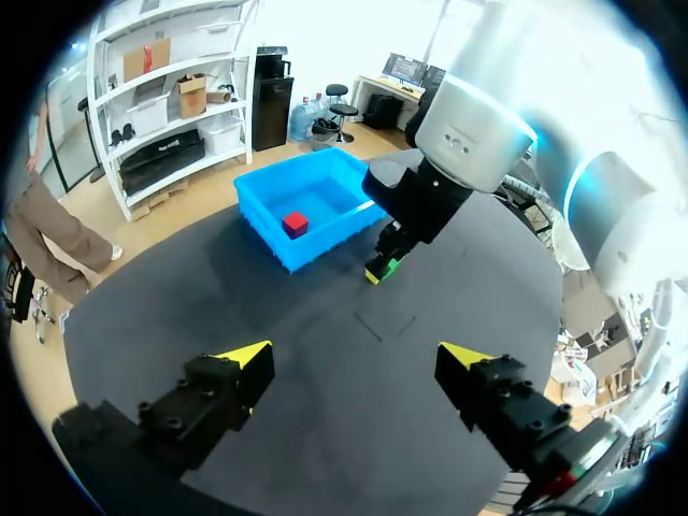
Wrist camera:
Operator: Pixel column 255, row 192 vs pixel column 400, row 337: is the first one nearer the camera?
A) No
B) Yes
Robot: A
Operator: What distance is pixel column 271, row 300 from the camera at?
A) 47 centimeters
B) 17 centimeters
C) 28 centimeters
Robot: C
Operator: How far away from the viewer does pixel column 267, row 246 sit?
A) 149 centimeters
B) 33 centimeters
C) 70 centimeters
Robot: B
Operator: How much distance lies between pixel column 255, row 192 and pixel column 386, row 255, point to point?
A) 16 centimeters
B) 24 centimeters
Robot: B
Operator: Checking: how far is pixel column 281, row 101 from my camera right now?
A) 742 centimeters
B) 432 centimeters
C) 146 centimeters
D) 251 centimeters
Robot: C
Operator: hey which is further back, pixel column 339, row 82 or pixel column 386, row 255
A) pixel column 339, row 82
B) pixel column 386, row 255
Robot: A
Operator: Find the real distance, not the image one, between pixel column 400, row 337 and pixel column 339, row 82.
A) 562 centimeters
B) 119 centimeters
C) 259 centimeters
D) 55 centimeters
Robot: C
